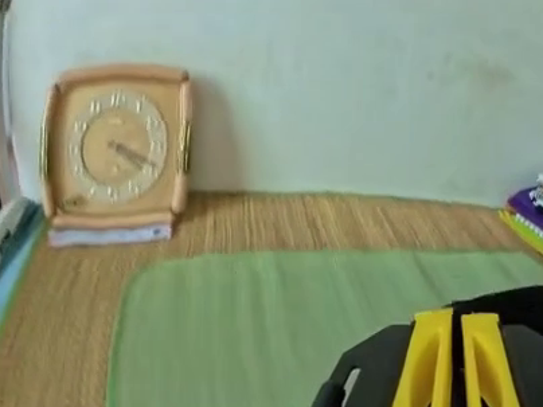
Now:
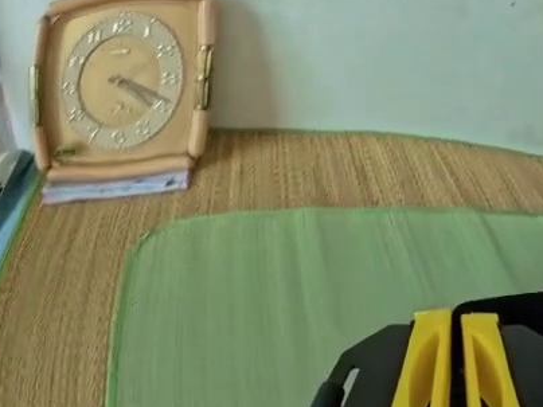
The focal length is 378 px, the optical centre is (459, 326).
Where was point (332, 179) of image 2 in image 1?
[289, 229]
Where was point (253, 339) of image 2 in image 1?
[226, 347]
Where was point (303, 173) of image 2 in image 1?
[265, 225]
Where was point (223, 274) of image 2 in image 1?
[202, 301]
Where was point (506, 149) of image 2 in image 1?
[438, 201]
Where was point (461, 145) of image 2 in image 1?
[398, 200]
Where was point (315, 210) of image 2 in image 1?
[274, 253]
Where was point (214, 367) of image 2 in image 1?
[194, 367]
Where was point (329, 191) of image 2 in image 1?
[287, 239]
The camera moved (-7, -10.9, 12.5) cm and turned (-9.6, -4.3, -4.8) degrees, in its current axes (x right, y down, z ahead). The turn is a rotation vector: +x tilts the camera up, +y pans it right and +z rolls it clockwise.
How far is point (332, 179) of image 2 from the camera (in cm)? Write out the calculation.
Same point in image 1: (289, 229)
Lens distortion: too large to triangulate
Depth ~ 68.2 cm
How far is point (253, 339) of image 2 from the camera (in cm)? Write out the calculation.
Same point in image 1: (226, 347)
Lens distortion: too large to triangulate
Depth ~ 46.4 cm
